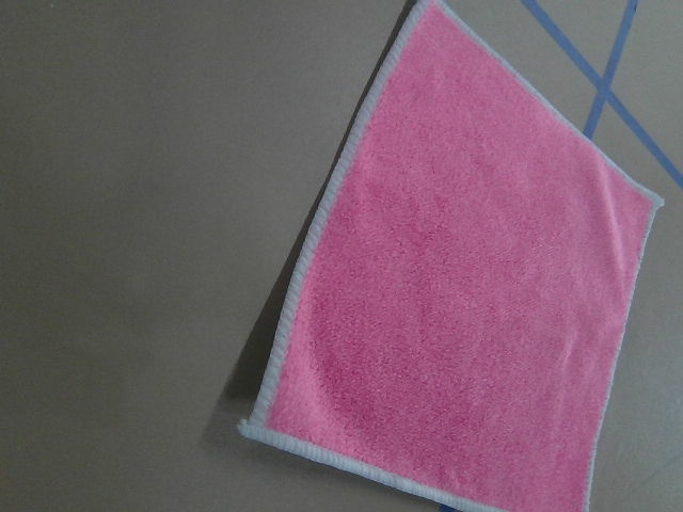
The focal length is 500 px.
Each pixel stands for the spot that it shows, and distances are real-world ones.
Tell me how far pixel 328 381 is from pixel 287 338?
33 mm

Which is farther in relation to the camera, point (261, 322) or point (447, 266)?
point (447, 266)

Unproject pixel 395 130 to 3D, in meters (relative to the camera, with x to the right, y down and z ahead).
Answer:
(0.028, -0.066, 0.258)

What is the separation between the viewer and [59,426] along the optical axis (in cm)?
18.3

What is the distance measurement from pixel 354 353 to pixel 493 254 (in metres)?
0.10

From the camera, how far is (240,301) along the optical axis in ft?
0.71

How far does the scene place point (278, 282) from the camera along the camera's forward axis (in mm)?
227

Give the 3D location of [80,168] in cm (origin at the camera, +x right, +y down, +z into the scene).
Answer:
(-10.0, -3.4, 18.9)

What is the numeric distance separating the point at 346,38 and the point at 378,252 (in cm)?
10.8

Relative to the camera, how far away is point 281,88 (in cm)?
23.0

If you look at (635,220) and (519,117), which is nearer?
(519,117)

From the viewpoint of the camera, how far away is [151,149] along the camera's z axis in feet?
0.66

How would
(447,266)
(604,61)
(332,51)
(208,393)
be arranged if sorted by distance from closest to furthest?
(208,393) < (332,51) < (447,266) < (604,61)

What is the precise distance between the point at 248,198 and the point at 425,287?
0.341 ft

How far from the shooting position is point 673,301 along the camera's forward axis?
381 mm

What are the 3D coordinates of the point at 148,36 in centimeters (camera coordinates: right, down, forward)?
(-7.9, -9.1, 20.3)

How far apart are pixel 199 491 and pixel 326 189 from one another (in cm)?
14.4

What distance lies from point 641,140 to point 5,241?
40.2 cm

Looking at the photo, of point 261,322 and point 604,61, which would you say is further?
point 604,61

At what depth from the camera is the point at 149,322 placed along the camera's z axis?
19.9cm

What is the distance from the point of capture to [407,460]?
0.823 ft

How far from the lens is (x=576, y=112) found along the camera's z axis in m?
0.33

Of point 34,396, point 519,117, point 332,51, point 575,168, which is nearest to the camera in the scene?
point 34,396
